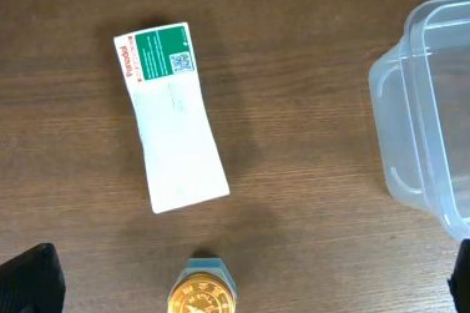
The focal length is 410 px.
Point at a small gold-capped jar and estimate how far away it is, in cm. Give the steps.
Position in the image: (201, 312)
Opposite edges: (168, 300), (236, 300)
Span in the image = 236 - 168 = 68 px
Real span ≈ 3.9 cm
Distance = focal length · real span / span in the image = 410 · 3.9 / 68 = 23.5 cm
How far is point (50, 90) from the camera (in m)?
0.291
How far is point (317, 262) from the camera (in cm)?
29.6
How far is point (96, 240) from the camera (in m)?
0.283
